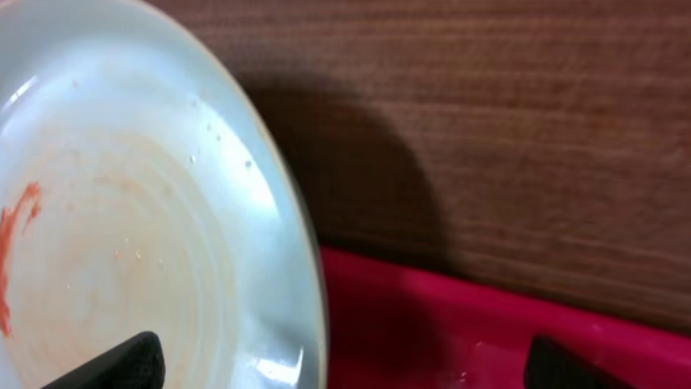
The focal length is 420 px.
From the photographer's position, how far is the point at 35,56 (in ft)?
0.453

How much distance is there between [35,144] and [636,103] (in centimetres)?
19.1

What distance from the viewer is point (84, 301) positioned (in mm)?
145

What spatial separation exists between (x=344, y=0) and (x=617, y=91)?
87 mm

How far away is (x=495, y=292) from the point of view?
0.106 meters

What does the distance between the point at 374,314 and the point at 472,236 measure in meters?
0.035

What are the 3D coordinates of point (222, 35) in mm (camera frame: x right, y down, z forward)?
(-46, -60, 155)

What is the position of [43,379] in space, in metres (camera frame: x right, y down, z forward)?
(-0.111, 0.068, 0.149)

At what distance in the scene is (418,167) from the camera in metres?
0.124

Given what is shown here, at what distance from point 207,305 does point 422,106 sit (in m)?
0.088

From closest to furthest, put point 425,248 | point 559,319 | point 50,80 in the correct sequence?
point 559,319 → point 425,248 → point 50,80

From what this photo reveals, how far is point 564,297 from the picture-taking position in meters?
0.106

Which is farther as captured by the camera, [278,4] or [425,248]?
[278,4]

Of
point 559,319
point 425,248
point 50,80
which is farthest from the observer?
point 50,80

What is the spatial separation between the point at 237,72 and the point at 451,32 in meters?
0.076

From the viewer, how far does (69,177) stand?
144 mm

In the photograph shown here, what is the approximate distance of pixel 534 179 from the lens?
11.3 cm

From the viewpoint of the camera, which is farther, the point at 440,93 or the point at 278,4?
the point at 278,4

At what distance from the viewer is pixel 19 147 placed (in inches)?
5.86

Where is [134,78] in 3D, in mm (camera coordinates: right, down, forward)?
(-64, -35, 126)

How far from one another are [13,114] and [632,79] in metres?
0.200

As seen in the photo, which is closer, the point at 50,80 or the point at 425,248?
the point at 425,248

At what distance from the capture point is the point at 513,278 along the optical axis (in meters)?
0.111
